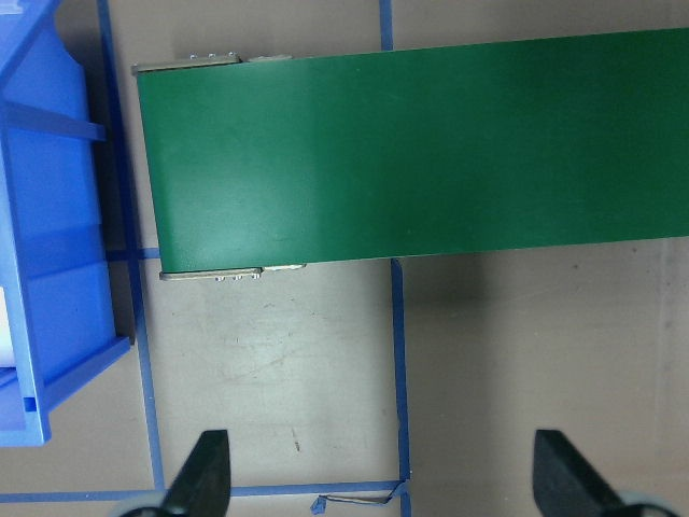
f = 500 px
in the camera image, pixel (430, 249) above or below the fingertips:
above
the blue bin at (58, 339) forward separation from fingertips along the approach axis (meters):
0.209
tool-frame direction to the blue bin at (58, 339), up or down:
down
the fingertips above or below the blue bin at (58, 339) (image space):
below
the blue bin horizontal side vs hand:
left
